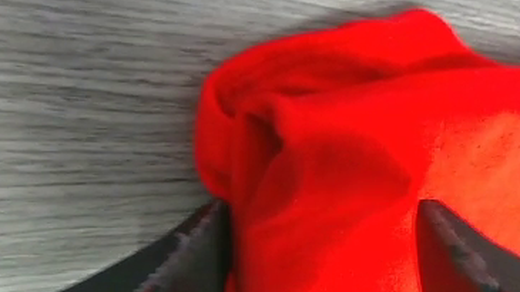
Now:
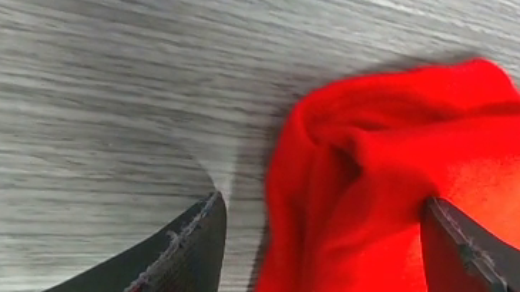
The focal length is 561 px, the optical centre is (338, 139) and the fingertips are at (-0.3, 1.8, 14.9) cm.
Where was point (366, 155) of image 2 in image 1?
[291, 124]
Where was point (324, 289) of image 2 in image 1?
[258, 273]
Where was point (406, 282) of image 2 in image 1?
[352, 258]
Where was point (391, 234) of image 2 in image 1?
[334, 207]
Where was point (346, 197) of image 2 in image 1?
[271, 171]
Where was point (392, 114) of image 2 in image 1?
[322, 76]
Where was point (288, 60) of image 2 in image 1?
[196, 22]
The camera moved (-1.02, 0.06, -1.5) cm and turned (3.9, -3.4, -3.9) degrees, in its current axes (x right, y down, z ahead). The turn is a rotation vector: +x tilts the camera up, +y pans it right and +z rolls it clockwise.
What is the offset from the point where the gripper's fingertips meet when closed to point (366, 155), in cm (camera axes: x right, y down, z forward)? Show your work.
Same point in image 1: (291, 124)
Lens distortion: small
With the camera's turn undone = (291, 124) rotated by (-3.9, 3.4, 3.9) degrees = (324, 160)
Disparity in x = 324 - 366 = -42 px
Pixels from centre = 324 - 338 = -14 px
Depth = (focal length * move right - pixels from centre * move ahead) / disparity = (561 * (-1.02) - (-14) * (-1.5)) / (-42) = (-572.22 - 21) / (-42) = -593.22 / (-42) = 14.1 cm
Right of the camera = (x - centre x) * depth / focal length = (366 - 338) * 14.1 / 561 = 0.7 cm
Down from the camera = (y - centre y) * depth / focal length = (155 - 139) * 14.1 / 561 = 0.4 cm
Offset = (right, down, depth) - fingertips = (0.7, 0.4, 14.1) - (-0.3, 1.8, 14.9) = (1.0, -1.4, -0.8) cm
Between the fingers? maybe
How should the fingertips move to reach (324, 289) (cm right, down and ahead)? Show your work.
Same point in image 1: (258, 273)
Lens distortion: small
With the camera's turn undone = (258, 273) rotated by (-3.9, 3.4, 3.9) degrees = (280, 308)
Disparity in x = 280 - 324 = -44 px
Pixels from centre = 280 - 338 = -58 px
Depth = (focal length * move right - pixels from centre * move ahead) / disparity = (561 * (-1.02) - (-58) * (-1.5)) / (-44) = (-572.22 - 87) / (-44) = -659.22 / (-44) = 15.0 cm
Right of the camera = (x - centre x) * depth / focal length = (324 - 338) * 15.0 / 561 = -0.4 cm
Down from the camera = (y - centre y) * depth / focal length = (289 - 139) * 15.0 / 561 = 4.0 cm
Offset = (right, down, depth) - fingertips = (-0.4, 4.0, 15.0) - (-0.3, 1.8, 14.9) = (-0.1, 2.2, 0.1) cm
Between the fingers? maybe
